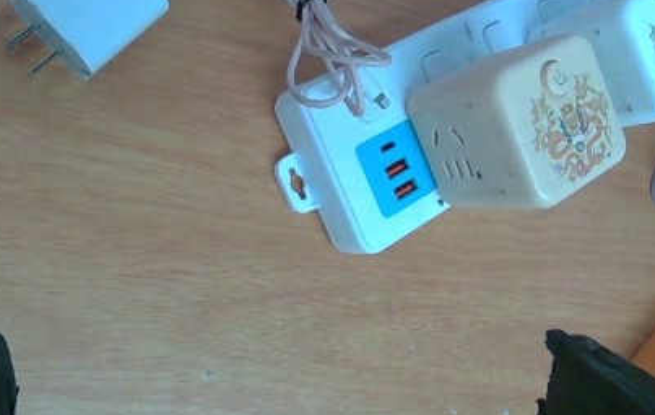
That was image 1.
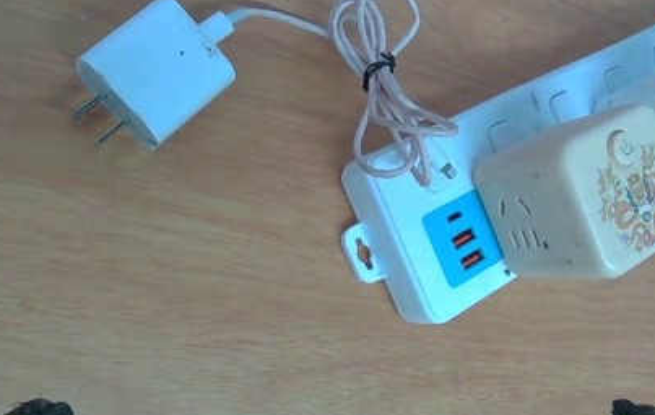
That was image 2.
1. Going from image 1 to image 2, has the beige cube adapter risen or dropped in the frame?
Dropped.
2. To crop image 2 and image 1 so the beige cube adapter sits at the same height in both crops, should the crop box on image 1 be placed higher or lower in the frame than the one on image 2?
Higher.
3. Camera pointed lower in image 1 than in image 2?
Yes.
